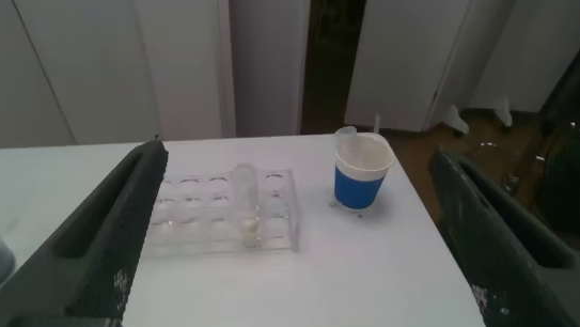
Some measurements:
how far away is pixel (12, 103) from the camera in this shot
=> Around 123.7 centimeters.
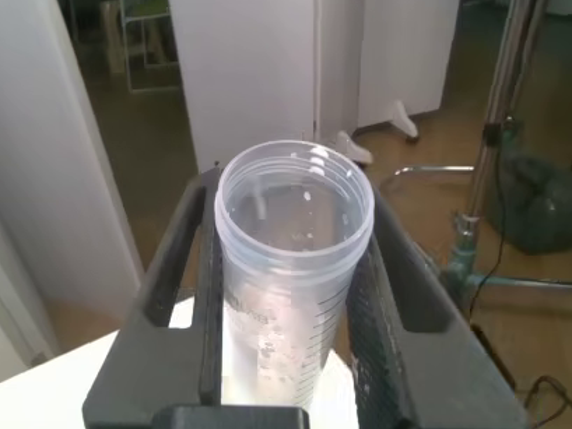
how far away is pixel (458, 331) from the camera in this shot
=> Around 8.2 centimeters.
